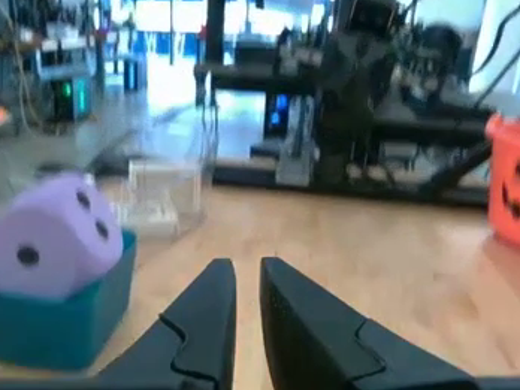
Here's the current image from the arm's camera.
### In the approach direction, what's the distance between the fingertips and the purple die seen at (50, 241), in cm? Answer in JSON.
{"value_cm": 20.9}

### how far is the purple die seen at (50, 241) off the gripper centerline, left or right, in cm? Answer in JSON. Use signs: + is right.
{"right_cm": -11.4}

